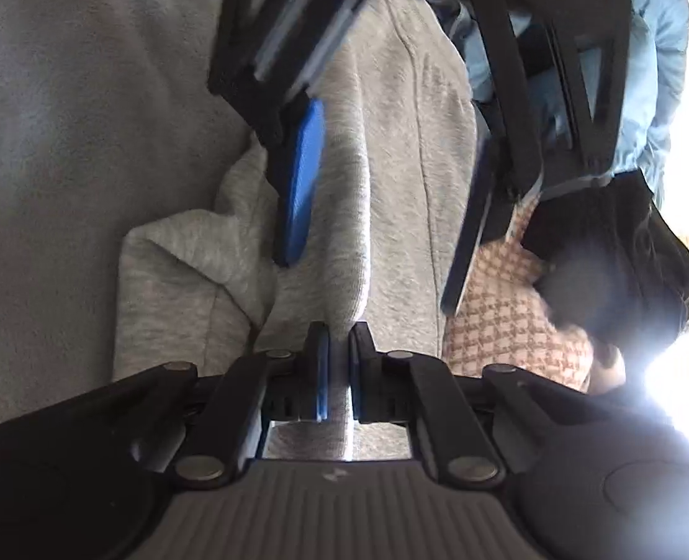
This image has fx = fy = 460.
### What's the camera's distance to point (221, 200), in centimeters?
17.6 centimeters.

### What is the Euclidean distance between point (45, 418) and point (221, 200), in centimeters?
12.5 centimeters.

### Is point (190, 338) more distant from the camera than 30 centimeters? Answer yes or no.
No.

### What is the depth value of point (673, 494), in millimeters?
49 millimeters.

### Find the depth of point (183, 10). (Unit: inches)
7.1 inches.

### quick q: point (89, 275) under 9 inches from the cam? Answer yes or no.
Yes.

